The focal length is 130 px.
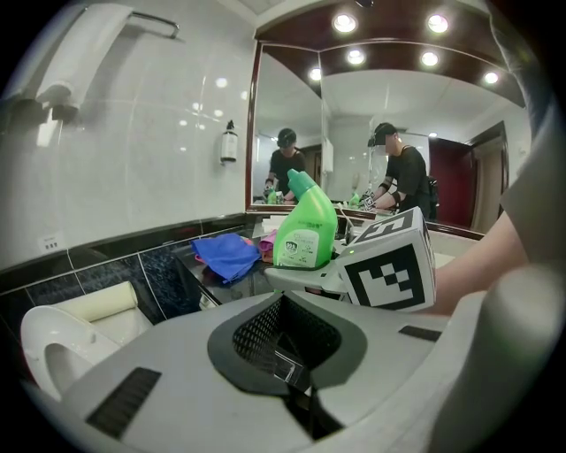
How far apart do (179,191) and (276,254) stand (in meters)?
0.428

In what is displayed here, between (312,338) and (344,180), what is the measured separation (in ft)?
6.984

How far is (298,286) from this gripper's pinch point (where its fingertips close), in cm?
4.0

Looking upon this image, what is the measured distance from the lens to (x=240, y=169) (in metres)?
0.576

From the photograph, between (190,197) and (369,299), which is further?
(190,197)

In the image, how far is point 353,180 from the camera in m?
1.806

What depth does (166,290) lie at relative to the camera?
0.380 meters

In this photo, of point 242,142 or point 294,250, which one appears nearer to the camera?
point 294,250

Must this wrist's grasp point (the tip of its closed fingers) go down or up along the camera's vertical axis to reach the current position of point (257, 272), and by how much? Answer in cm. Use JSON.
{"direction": "down", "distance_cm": 7.1}

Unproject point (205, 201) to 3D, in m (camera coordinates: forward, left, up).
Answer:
(0.476, 0.296, 0.092)

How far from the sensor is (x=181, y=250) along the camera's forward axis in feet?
1.342

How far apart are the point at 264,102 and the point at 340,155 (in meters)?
1.603

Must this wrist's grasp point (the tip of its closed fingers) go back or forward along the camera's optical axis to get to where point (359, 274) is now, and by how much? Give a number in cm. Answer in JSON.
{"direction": "back", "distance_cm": 2.4}

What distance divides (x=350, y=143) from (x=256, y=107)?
175.2 centimetres

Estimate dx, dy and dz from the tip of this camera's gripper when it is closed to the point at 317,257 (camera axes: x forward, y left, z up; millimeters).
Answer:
(44, -35, 14)

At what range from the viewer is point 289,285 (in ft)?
0.501

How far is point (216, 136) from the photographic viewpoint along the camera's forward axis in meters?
0.445

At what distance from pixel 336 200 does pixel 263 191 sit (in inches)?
63.31

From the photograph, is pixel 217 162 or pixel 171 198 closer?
pixel 171 198

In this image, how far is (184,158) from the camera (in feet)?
1.223

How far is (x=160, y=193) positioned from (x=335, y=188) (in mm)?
2041

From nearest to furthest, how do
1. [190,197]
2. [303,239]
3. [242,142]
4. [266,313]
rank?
1. [266,313]
2. [303,239]
3. [190,197]
4. [242,142]

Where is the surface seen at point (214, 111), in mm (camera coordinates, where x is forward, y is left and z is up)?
(402, 267, 453)

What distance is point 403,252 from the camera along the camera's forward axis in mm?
67

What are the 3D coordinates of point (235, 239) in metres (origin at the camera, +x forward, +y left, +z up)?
(0.409, 0.146, -0.045)

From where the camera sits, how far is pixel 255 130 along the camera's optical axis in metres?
0.567

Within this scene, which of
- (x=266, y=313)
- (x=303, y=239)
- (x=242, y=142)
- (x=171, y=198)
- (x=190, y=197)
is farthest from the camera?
(x=242, y=142)
